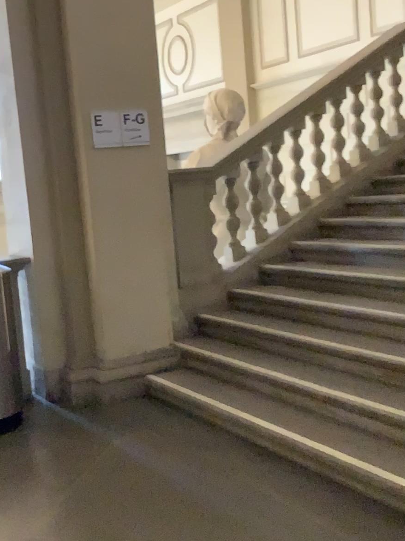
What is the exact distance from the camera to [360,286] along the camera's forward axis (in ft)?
16.3

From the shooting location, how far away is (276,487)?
3472mm

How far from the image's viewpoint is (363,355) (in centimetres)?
419

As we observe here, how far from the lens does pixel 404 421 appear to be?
11.5 feet

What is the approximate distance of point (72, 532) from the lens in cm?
314

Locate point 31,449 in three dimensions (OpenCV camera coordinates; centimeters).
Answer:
(-97, 102, 421)

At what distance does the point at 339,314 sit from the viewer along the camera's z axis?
4736 millimetres

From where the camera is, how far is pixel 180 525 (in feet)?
10.3

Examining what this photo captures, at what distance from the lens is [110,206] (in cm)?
492

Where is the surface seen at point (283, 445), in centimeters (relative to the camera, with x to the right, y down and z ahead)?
(40, 87, 375)

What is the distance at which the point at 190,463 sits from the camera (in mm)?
3836

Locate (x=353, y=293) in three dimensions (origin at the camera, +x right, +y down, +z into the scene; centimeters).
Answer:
(98, 15, 492)
